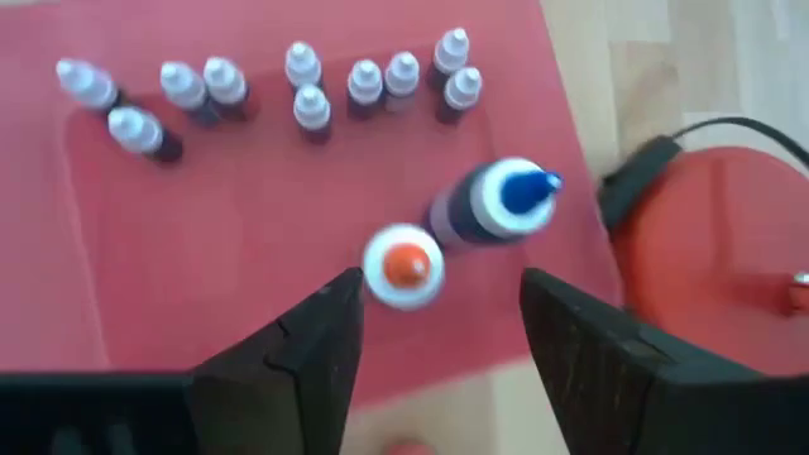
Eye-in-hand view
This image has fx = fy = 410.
Looking at the image, is the blue-tipped bottle at (497, 201) situated on the gripper's left or right?
right
How far is the fingertip position from the orange-tipped bottle at (403, 267) (m)? Round it.
0.03
Report the depth value at the blue-tipped bottle at (497, 201). (Unit: m) Round it.
0.15
